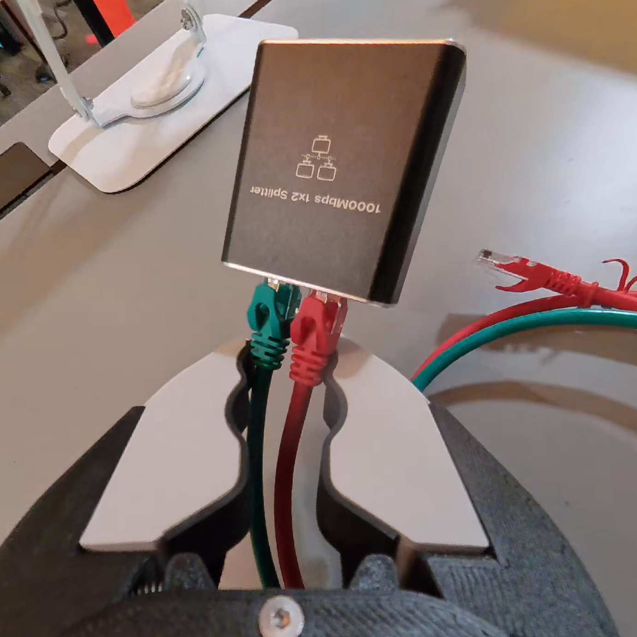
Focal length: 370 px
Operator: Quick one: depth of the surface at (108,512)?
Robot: 61 millimeters.
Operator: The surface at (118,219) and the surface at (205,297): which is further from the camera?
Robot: The surface at (118,219).
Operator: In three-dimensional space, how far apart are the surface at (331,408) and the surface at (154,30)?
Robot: 540 millimeters.
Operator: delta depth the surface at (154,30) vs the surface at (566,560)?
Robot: 403 millimeters.
